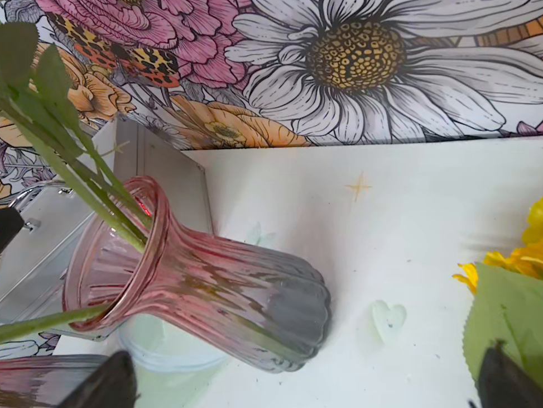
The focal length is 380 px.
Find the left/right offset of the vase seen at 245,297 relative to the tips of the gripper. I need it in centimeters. Left: 4.9 centimeters.
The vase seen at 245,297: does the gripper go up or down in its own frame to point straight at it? Down.
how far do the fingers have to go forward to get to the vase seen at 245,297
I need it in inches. Roughly 6.2 inches.
